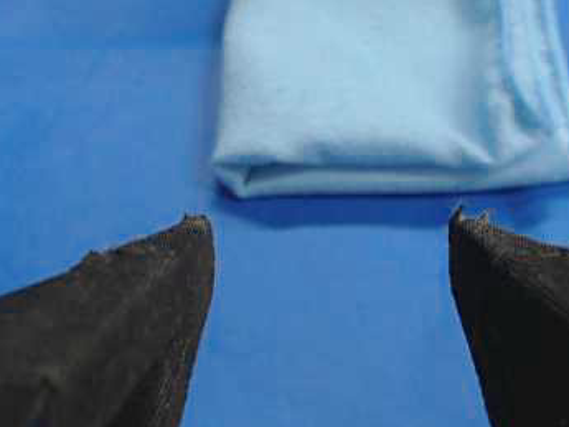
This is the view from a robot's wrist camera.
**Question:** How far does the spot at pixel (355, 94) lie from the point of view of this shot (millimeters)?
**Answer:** 440 millimeters.

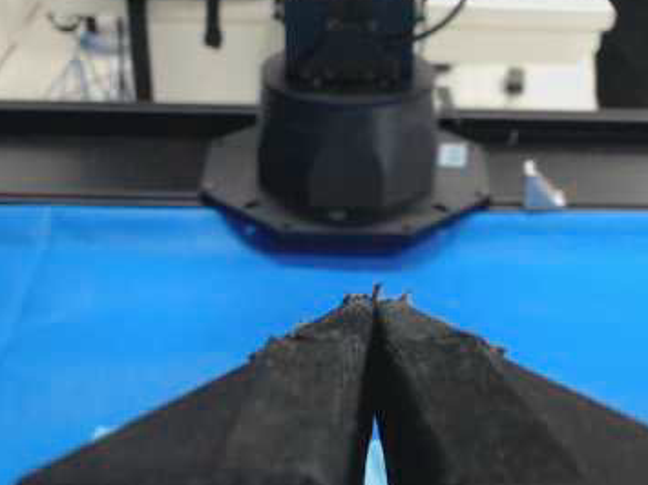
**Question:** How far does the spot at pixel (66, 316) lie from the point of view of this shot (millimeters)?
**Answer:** 737 millimeters.

